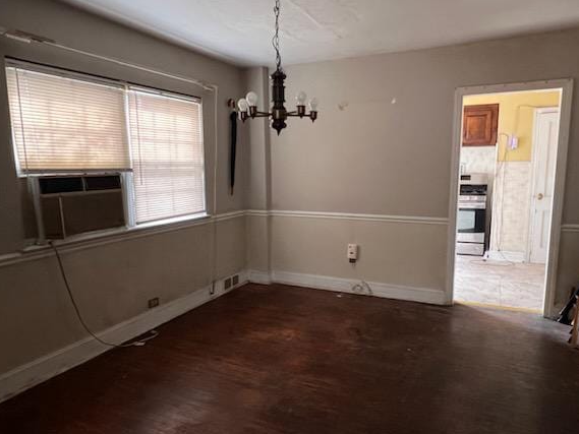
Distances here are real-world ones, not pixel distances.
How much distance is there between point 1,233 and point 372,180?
3262 mm

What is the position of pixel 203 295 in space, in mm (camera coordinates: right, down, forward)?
(-942, 857, 4170)

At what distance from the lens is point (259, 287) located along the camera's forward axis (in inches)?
185

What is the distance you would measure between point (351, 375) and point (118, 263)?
2.08m

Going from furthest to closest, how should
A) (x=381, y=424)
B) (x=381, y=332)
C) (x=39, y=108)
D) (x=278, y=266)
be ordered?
(x=278, y=266) → (x=381, y=332) → (x=39, y=108) → (x=381, y=424)

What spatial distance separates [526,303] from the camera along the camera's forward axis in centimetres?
401

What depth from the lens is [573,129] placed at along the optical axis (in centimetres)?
334

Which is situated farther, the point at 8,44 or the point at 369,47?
the point at 369,47

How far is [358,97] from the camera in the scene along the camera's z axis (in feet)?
13.5

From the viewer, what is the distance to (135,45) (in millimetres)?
3257

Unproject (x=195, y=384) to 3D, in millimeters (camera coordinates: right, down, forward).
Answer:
(-641, 1153, 2609)

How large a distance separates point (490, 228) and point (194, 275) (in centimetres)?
459

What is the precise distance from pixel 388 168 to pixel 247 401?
272cm

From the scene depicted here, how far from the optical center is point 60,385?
8.57 feet

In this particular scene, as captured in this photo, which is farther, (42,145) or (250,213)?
(250,213)

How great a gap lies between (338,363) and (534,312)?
2260mm

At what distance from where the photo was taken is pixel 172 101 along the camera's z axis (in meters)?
3.67

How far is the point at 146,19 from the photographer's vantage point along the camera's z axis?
3.06 metres

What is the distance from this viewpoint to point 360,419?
86.7 inches

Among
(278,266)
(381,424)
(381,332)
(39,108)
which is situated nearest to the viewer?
(381,424)

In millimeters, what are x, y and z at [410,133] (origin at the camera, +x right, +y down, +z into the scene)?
(1255, -863, 3930)

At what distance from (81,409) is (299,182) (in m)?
3.07

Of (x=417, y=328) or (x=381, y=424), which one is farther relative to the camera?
(x=417, y=328)
